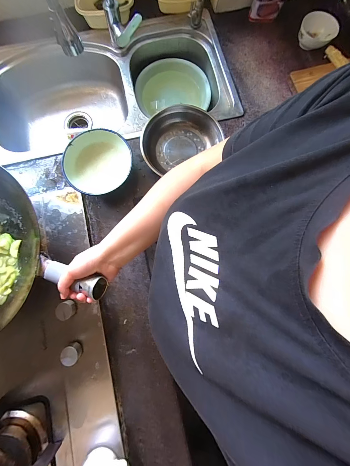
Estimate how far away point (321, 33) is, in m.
0.673
